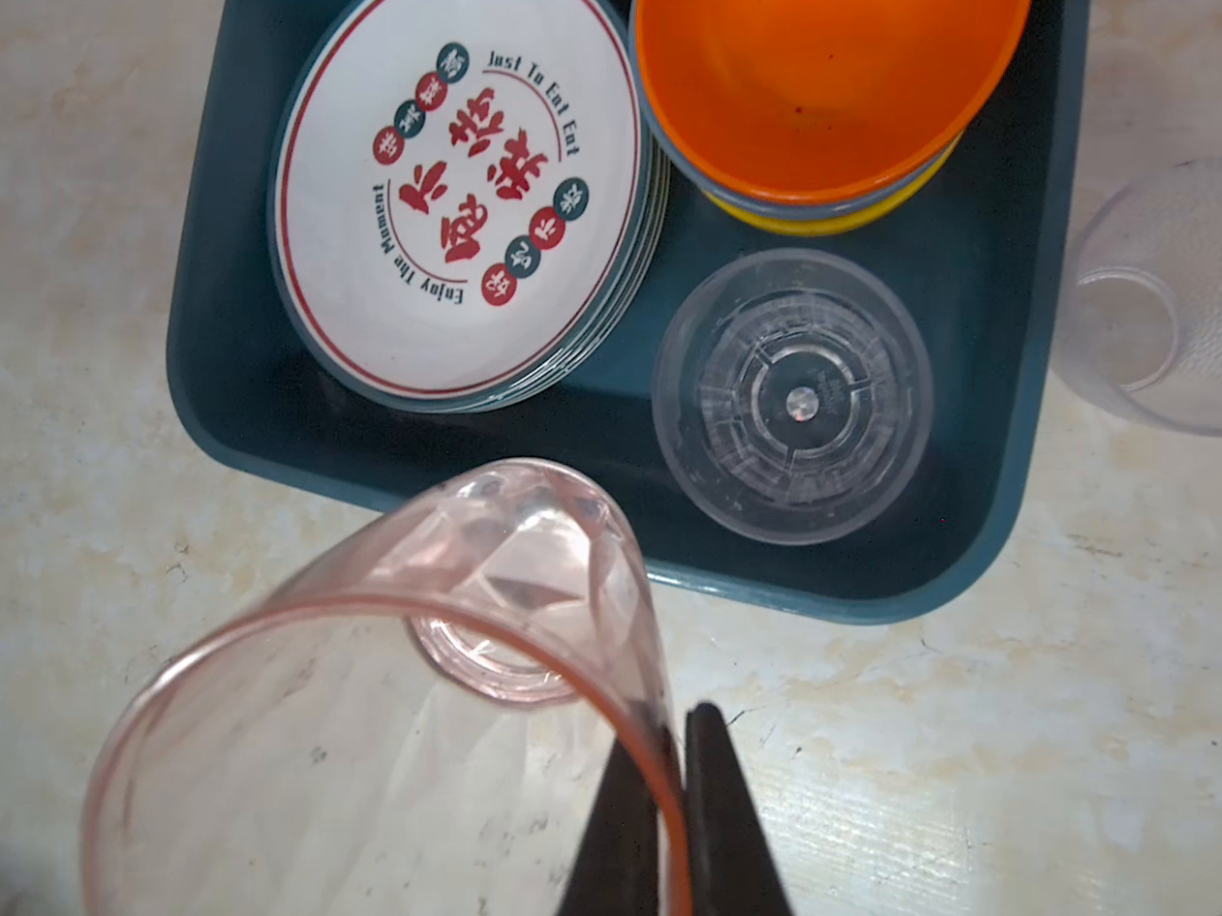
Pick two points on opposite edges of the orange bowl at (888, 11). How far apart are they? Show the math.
True span: about 11.2 cm
Endpoints: (633, 11), (1026, 11)
Apparent span = 1026 - 633 = 393 px
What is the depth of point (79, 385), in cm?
41.0
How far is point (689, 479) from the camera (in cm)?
20.5
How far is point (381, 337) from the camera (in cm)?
30.6
